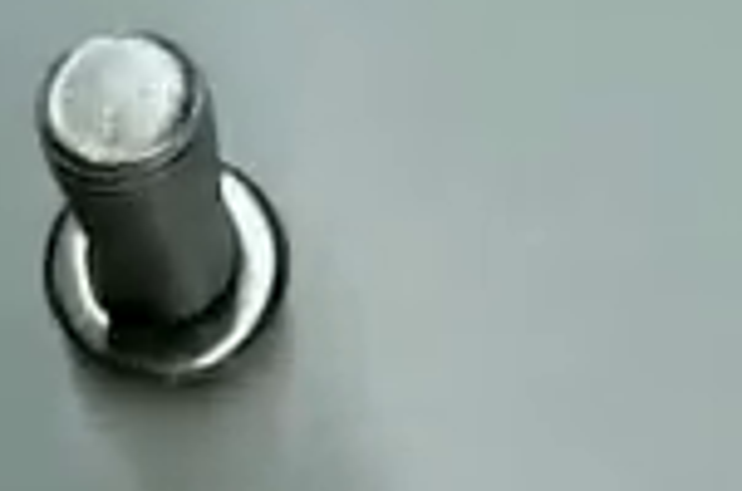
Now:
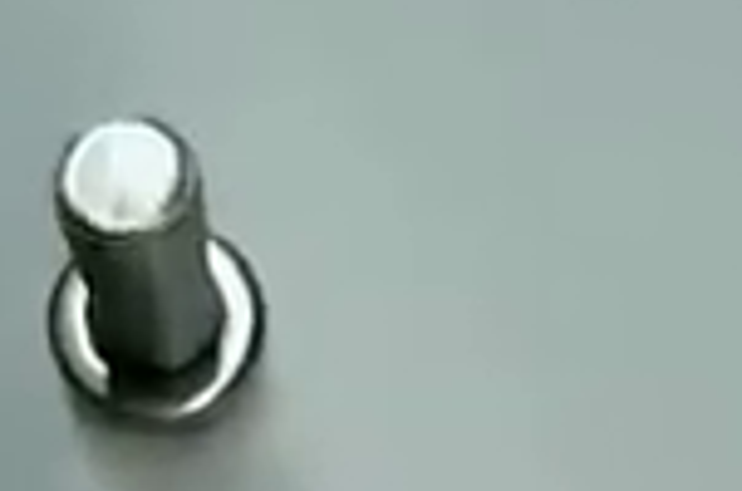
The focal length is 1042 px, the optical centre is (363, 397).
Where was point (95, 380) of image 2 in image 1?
[96, 333]
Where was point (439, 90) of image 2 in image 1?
[484, 20]
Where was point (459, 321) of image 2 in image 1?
[503, 273]
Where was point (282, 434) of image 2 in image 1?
[308, 393]
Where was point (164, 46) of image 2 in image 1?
out of view
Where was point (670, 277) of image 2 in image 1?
[732, 229]
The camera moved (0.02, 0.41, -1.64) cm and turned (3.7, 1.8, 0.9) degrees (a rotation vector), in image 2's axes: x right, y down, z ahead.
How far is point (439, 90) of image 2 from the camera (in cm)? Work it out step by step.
Same point in image 1: (484, 20)
Lens distortion: too large to triangulate
Depth by eye ≈ 20.8 cm
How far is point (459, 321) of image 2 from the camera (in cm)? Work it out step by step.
Same point in image 1: (503, 273)
Lens distortion: small
Corrected for the turn = (503, 273) rotated by (-3.7, -1.8, -0.9) degrees = (468, 339)
Disparity in y = 339 − 321 = 18 px
Pixels from centre = 339 − 397 = -58 px
Depth = (focal length × move down − pixels from centre × move ahead) / disparity = (1042 × 0.41 − (-58) × (-1.64)) / 18 = (427.22 − 95.12) / 18 = 332.1 / 18 = 18.5 cm
